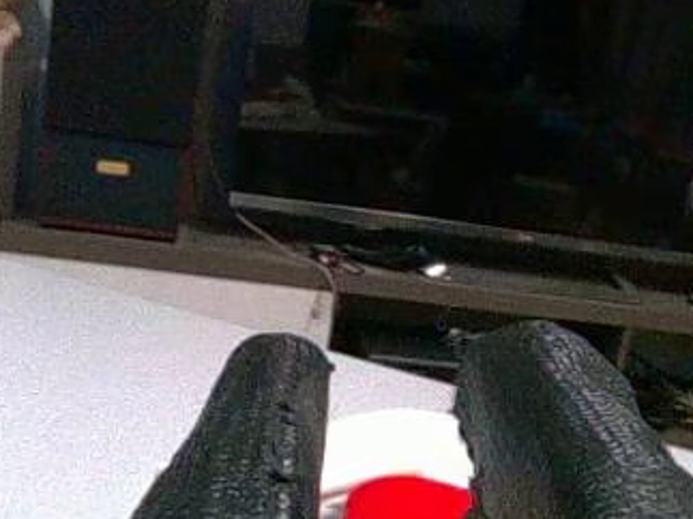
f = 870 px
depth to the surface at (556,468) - 2.8 in
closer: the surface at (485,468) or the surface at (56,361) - the surface at (485,468)
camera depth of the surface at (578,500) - 2.6 in
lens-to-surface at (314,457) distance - 3.0 in
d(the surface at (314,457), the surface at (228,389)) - 0.5 in
